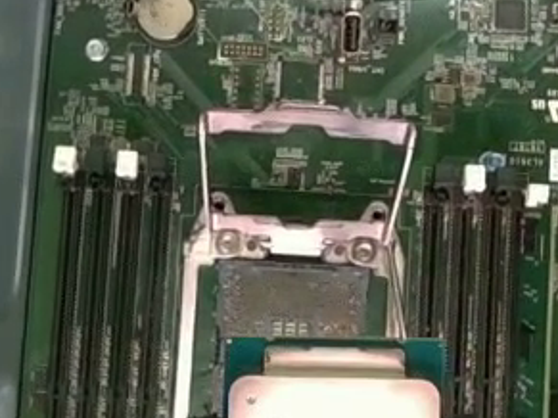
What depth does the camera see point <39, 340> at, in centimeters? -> The camera is 26.8 cm from point <39, 340>.
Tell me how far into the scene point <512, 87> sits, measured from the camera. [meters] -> Maybe 0.267 m.
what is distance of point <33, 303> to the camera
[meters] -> Looks like 0.267 m.
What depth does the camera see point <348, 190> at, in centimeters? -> It's roughly 26.7 cm from the lens.
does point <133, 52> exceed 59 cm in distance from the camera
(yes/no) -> no
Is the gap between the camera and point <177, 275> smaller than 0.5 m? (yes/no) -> yes
